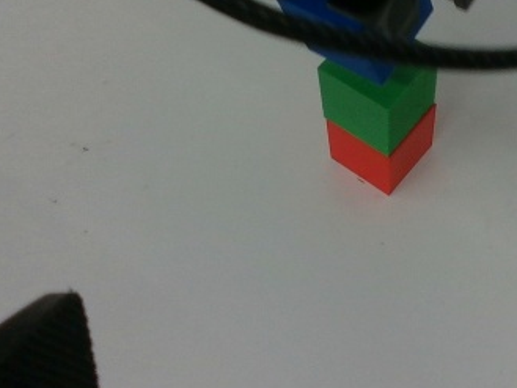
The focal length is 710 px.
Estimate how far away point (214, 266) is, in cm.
44.5
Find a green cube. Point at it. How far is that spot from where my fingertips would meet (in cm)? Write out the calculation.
Where the fingertips would meet: pixel (377, 355), depth ≈ 11.9 cm
Green cube: pixel (377, 112), depth ≈ 39.4 cm
Forward = object depth − fingertip depth = 39.4 − 11.9 = 27.5 cm
Right of the fingertips ≈ 1.7 cm
Down from the fingertips ≈ -6.1 cm
Total distance = √(forward² + right² + down²) = √(27.5² + 1.7² + (-6.1)²) = 28.2 cm
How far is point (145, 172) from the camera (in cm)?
48.1
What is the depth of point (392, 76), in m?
0.39
